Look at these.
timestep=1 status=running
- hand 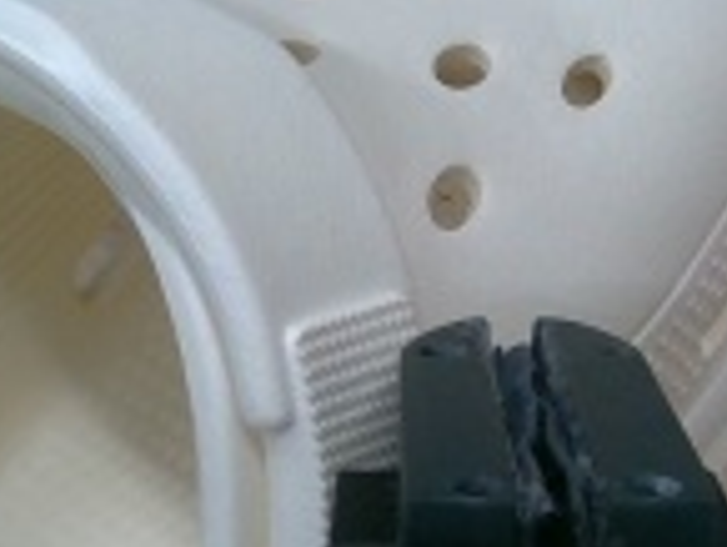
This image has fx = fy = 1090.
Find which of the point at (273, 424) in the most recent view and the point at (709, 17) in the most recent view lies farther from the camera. point at (709, 17) in the most recent view
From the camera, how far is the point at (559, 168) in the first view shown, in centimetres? 12.1
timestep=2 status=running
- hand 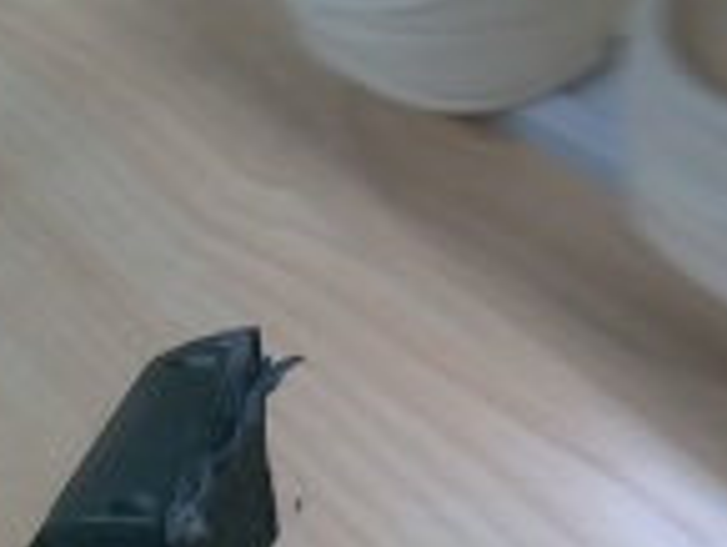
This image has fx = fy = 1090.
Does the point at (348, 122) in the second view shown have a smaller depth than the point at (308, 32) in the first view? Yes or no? no
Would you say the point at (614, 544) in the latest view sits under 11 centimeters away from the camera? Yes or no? no
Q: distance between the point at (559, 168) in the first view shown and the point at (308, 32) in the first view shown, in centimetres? 3.6
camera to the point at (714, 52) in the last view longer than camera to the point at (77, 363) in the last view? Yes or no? no
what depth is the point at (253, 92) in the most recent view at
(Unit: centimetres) 31.2
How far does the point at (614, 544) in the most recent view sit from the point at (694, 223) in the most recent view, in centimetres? 6.2
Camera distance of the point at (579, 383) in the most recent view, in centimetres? 22.1
